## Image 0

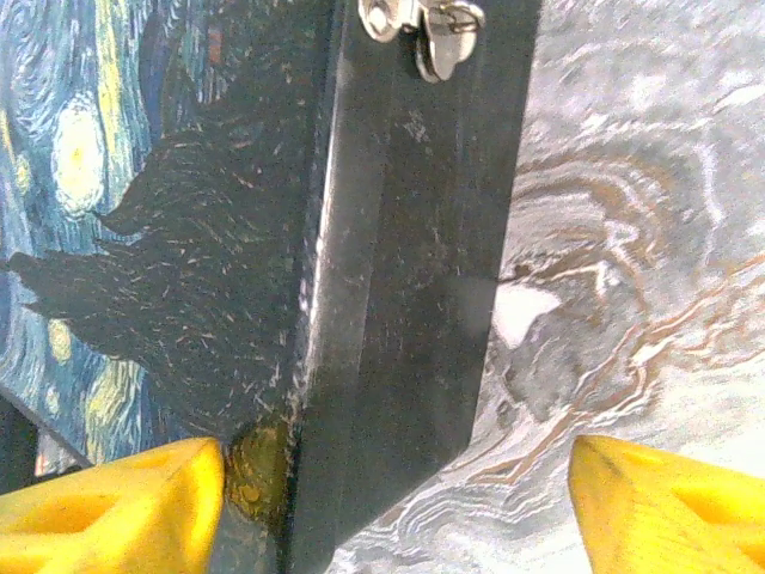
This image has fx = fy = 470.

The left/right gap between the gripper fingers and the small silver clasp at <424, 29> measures 5 millimetres to the right.
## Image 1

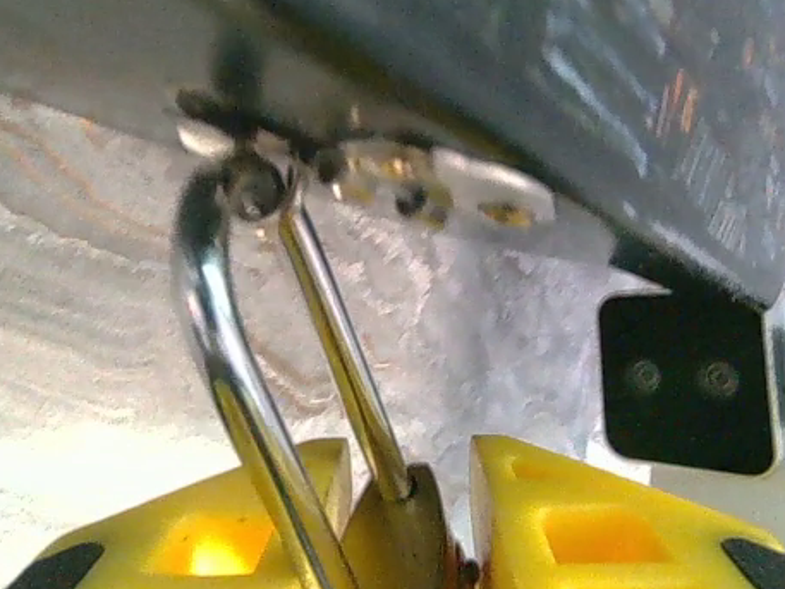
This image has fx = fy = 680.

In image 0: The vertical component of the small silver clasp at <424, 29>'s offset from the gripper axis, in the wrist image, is 77 millimetres up.
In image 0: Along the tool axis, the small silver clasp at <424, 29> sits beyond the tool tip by 23 millimetres.
